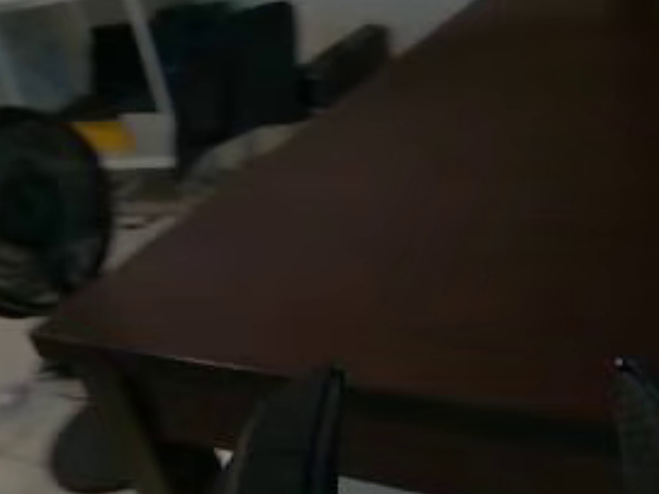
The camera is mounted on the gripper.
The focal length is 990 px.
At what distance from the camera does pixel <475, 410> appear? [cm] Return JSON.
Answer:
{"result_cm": 35.1}
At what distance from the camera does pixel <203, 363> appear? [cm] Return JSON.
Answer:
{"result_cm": 43.5}
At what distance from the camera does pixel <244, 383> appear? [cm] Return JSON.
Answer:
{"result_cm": 42.6}
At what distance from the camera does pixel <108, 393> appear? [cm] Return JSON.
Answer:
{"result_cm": 50.8}
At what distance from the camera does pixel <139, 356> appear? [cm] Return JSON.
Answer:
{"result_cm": 46.5}
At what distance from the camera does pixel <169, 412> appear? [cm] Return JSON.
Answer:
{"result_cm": 47.7}
